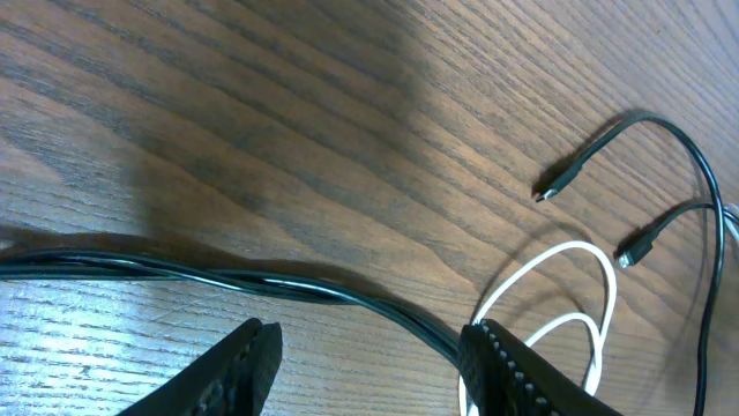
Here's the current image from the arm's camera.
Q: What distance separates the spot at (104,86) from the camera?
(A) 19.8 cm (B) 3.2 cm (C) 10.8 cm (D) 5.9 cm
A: (C) 10.8 cm
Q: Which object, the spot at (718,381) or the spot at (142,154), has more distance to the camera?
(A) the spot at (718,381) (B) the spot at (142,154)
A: (A) the spot at (718,381)
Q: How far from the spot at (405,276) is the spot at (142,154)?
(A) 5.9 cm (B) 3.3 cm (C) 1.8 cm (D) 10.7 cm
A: (D) 10.7 cm
